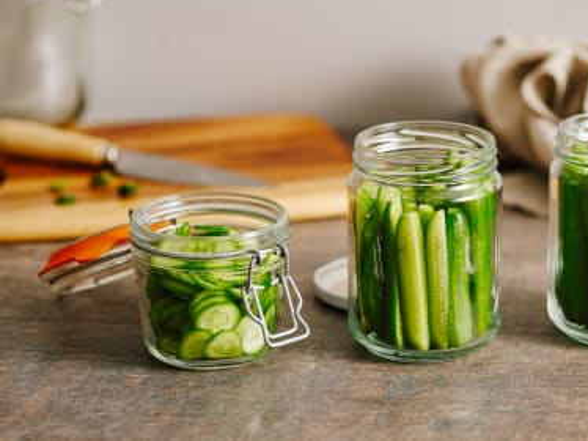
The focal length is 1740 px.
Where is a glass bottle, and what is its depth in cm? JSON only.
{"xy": [425, 241], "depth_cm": 95.1}
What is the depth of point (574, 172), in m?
0.99
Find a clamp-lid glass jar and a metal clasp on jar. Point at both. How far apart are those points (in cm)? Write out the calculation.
Clamp-lid glass jar: pixel (198, 277), depth ≈ 95.1 cm
Metal clasp on jar: pixel (288, 293), depth ≈ 97.5 cm
Difference across the image ≈ 4.9 cm
Depth difference = 97.5 − 95.1 = 2.4 cm
Total distance = √(difference across the image² + depth difference²) = √(4.9² + 2.4²) = 5.5 cm
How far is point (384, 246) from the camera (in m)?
0.96
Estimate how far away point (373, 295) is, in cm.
97.6
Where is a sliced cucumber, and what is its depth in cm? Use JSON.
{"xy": [392, 276], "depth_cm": 96.1}
